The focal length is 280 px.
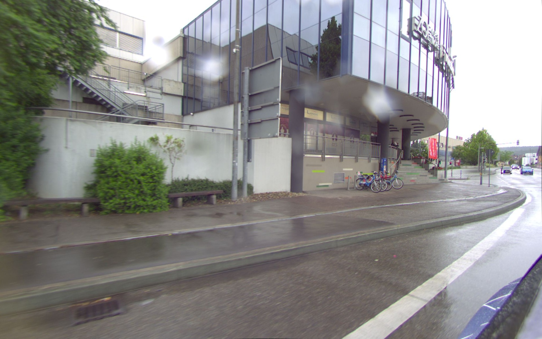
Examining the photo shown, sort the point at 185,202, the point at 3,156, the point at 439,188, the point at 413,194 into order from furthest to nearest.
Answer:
the point at 439,188, the point at 413,194, the point at 185,202, the point at 3,156

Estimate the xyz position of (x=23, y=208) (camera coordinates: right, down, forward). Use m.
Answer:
(-5.99, 1.01, 6.88)

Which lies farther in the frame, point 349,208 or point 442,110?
point 442,110

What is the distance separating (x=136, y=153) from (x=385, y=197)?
34.9 ft

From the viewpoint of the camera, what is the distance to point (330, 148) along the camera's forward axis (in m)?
15.7

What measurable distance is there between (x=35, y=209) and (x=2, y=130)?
2.04 m

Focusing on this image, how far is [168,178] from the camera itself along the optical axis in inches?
412

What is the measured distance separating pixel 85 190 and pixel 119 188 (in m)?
1.57

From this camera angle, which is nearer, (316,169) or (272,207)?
(272,207)

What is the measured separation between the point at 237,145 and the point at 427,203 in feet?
26.8

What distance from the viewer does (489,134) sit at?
65835mm

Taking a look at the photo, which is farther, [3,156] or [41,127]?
[41,127]

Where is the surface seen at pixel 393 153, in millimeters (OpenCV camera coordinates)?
(9843, -927, 21804)

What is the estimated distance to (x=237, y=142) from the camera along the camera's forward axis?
12.4 metres

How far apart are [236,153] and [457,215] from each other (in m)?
8.30

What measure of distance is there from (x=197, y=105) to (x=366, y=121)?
14.3m

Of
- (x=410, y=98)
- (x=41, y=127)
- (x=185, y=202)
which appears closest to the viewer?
(x=41, y=127)

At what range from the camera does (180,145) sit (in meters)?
10.6

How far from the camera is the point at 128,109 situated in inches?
794

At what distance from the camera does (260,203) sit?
10.4m

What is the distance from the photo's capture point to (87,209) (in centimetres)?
778

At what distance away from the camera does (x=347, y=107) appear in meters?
18.4

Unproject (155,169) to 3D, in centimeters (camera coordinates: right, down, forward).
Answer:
(-349, 11, 871)
